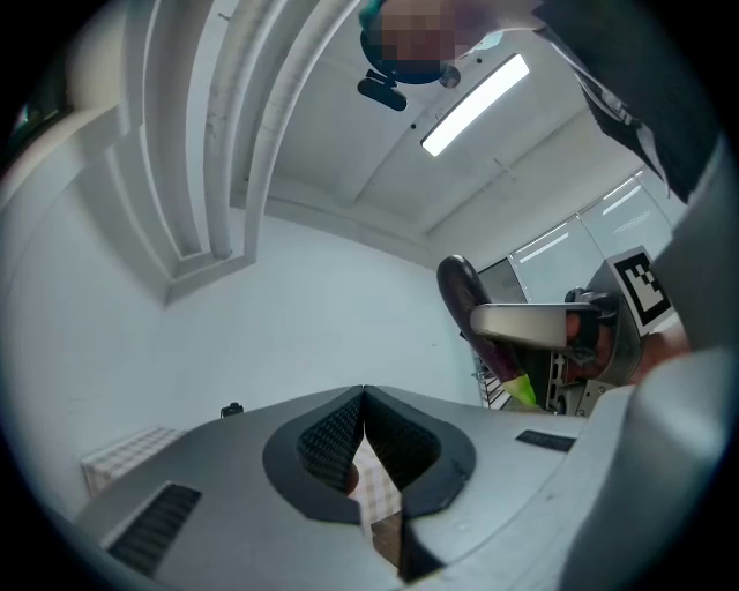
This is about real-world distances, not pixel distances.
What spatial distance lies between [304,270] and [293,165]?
1501 millimetres

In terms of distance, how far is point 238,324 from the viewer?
95.9 centimetres

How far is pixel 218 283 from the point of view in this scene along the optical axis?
0.975 meters

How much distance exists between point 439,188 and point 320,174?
1.805 metres

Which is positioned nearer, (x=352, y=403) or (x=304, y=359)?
(x=352, y=403)

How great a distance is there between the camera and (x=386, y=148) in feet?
5.571

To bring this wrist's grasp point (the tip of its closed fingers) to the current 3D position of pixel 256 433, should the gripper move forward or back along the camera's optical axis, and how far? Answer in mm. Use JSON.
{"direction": "back", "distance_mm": 61}

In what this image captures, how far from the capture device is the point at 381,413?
8.2 cm

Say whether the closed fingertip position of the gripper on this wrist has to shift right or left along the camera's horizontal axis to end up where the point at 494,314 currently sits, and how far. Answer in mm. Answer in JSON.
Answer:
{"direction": "right", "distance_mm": 81}

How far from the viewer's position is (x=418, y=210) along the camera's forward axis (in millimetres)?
2807

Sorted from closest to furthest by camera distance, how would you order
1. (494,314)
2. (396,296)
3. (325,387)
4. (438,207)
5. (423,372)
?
(494,314), (325,387), (423,372), (396,296), (438,207)

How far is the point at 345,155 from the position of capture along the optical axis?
176.1 cm

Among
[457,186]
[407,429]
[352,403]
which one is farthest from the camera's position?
[457,186]

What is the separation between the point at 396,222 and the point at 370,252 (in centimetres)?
131.6

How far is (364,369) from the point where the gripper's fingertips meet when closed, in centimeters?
133.2

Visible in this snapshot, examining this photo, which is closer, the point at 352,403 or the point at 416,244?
the point at 352,403

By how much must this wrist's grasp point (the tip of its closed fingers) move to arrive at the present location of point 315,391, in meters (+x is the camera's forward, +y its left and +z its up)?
(0.943, 0.375, -0.594)

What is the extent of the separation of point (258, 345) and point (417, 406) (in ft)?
3.937

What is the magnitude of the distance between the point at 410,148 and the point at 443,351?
2.631m

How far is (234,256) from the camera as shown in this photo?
3.630 ft

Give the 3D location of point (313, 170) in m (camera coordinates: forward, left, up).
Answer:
(1.884, 0.729, 1.603)

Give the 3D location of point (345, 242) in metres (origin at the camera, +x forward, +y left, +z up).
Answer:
(1.842, 0.271, 0.574)

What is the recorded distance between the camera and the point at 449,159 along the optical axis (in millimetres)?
1953

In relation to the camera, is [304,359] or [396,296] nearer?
[304,359]

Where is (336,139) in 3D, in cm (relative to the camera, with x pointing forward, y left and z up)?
(156.0, 38.6, 177.6)

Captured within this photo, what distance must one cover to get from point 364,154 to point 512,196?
2.363 meters

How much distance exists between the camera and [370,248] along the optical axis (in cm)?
203.6
